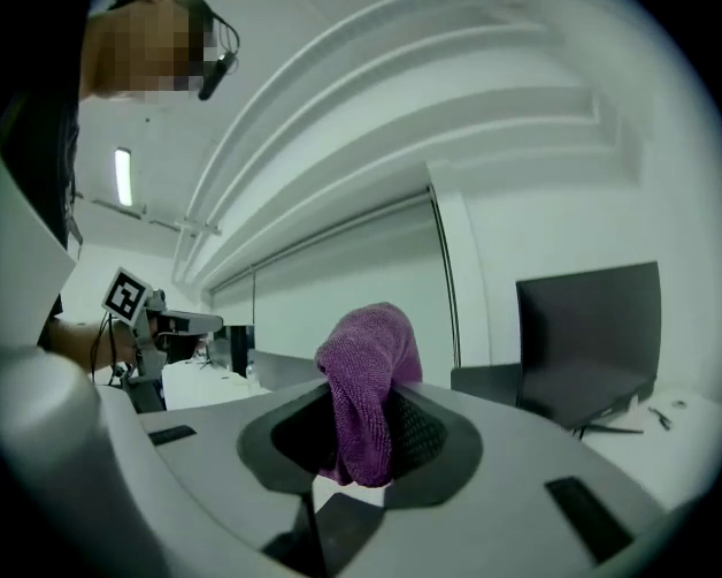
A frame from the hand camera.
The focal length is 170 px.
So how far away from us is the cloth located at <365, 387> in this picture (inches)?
About 3.2 inches from the camera.
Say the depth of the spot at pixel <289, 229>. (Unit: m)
It's 1.085 meters away.
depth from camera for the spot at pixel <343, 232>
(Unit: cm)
It's about 107.4 centimeters away.
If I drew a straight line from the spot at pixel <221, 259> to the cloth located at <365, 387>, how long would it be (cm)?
239.8 centimeters
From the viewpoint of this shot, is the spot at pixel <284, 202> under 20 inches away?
no
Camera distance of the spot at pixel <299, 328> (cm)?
Looks like 118.8 centimeters.
